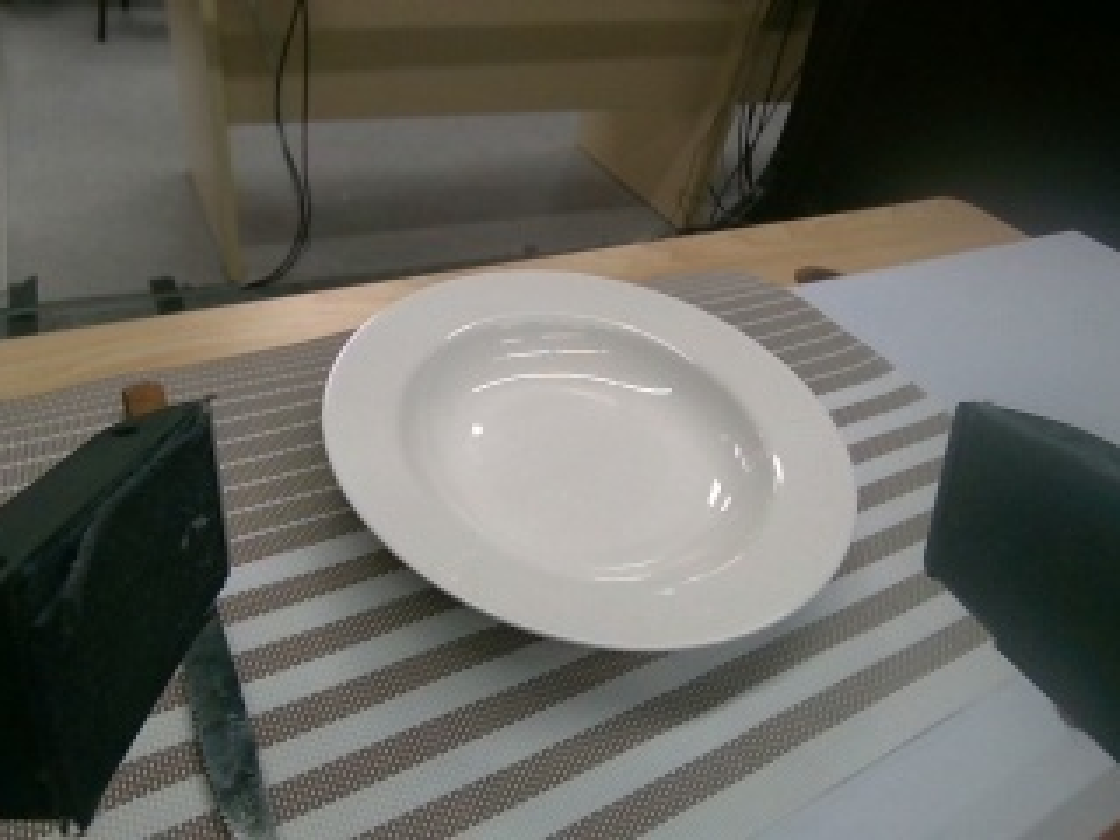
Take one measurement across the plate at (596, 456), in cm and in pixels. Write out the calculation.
Real span: about 20.4 cm
Edge pixels: (323, 393), (853, 526)
Apparent span = sqrt((853 - 323)^2 + (526 - 393)^2) = 546 px
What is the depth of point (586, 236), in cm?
191.6
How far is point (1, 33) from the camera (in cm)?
249.8
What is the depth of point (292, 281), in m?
1.617
